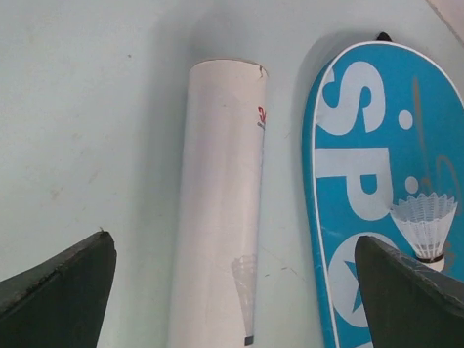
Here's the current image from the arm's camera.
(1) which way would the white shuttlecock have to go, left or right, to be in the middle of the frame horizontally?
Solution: Left.
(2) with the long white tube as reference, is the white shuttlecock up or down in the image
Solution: Up.
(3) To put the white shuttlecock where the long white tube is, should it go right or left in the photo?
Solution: Left.
